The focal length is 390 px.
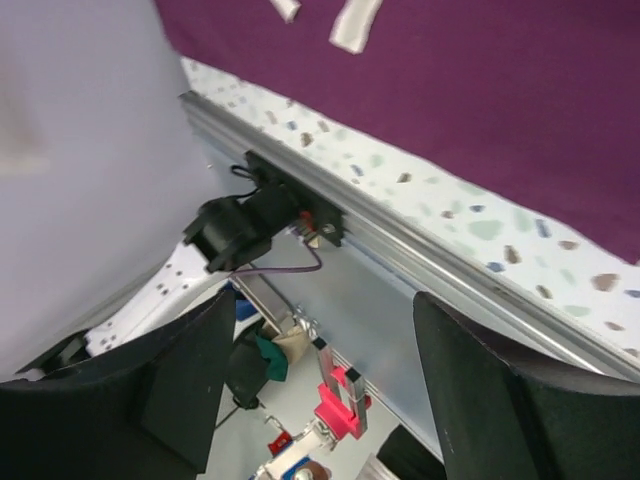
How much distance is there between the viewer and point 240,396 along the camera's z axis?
232.5 centimetres

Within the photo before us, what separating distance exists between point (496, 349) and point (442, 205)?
274mm

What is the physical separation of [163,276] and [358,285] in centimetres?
26.8

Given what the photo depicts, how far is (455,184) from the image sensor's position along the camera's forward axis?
31.8 centimetres

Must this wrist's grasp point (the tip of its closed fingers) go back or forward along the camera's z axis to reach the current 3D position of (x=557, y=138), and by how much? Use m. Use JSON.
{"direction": "forward", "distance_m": 0.079}

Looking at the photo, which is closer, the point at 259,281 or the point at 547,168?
the point at 547,168

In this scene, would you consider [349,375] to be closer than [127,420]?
No

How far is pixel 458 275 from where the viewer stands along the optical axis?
0.390 m

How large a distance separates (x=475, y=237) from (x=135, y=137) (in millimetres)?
575

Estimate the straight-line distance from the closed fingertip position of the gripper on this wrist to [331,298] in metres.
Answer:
0.560

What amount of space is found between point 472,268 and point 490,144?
138mm

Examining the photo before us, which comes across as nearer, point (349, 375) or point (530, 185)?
point (530, 185)

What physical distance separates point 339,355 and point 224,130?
1.844 feet

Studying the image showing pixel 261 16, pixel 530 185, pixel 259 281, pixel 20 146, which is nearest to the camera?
pixel 530 185

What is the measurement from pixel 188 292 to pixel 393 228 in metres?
0.259

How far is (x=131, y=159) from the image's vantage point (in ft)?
2.193

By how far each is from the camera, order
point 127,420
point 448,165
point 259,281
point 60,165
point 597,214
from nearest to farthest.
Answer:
1. point 127,420
2. point 597,214
3. point 448,165
4. point 60,165
5. point 259,281

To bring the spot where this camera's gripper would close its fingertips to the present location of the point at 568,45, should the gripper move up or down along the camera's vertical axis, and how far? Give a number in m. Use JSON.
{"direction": "up", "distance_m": 0.119}

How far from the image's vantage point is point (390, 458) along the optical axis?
3.296 feet

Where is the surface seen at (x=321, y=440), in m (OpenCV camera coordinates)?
(-0.017, 0.530, 1.067)

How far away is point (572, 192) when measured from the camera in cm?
24.0

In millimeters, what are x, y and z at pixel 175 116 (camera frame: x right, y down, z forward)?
(-266, -226, 683)

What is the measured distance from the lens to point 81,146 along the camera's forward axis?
0.599 m

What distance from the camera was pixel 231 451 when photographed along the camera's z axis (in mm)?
2484

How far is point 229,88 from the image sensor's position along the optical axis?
52.1 cm

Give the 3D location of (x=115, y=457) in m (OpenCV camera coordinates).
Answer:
(-0.037, 0.036, 0.067)

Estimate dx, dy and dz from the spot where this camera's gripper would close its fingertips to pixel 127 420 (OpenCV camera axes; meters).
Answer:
(-0.034, 0.013, -0.081)
